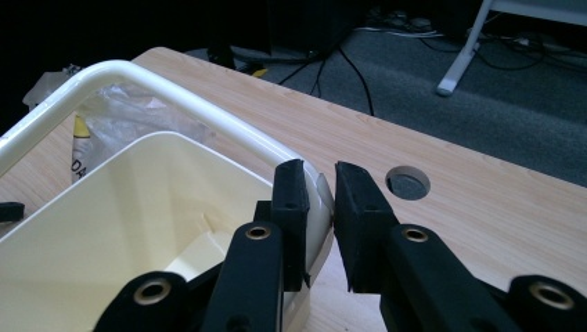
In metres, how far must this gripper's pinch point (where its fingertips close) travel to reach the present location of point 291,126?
0.318

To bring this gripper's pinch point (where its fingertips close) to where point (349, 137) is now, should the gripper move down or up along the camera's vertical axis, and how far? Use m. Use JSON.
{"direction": "up", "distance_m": 0.044}

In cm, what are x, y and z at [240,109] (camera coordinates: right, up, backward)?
(-8.0, 8.4, -45.5)

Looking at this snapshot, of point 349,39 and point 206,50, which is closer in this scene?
point 206,50

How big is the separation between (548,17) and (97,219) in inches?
70.14

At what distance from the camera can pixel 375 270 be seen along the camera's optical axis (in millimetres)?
76

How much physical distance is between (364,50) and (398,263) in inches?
70.49

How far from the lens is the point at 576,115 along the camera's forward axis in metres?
1.254

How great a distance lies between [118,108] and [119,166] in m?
0.062

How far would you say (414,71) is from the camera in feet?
5.023

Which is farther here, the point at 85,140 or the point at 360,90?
the point at 360,90

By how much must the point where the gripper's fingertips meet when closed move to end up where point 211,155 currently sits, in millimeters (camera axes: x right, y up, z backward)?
(-66, 14, -96)

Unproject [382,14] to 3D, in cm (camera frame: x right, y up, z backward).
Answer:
(57.2, 96.6, -191.0)

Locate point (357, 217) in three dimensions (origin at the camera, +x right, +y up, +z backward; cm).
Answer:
(1.6, -1.3, -7.3)

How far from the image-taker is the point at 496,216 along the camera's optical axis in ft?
1.025

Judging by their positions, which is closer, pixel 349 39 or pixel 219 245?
pixel 219 245

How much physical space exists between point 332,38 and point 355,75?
0.789ft

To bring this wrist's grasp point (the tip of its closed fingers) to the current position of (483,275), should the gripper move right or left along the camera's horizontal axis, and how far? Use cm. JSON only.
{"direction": "right", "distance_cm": 16.8}

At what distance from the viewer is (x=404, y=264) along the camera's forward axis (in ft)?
0.201

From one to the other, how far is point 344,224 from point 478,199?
306mm

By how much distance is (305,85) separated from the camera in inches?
60.11

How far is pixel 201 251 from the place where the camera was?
1.007ft

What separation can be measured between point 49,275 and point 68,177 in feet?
0.820

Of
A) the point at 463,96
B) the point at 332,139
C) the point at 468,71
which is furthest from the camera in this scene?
the point at 468,71

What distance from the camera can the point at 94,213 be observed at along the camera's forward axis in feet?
0.693

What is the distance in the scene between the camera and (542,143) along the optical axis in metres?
1.173

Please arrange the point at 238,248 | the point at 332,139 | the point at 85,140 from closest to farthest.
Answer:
1. the point at 238,248
2. the point at 85,140
3. the point at 332,139
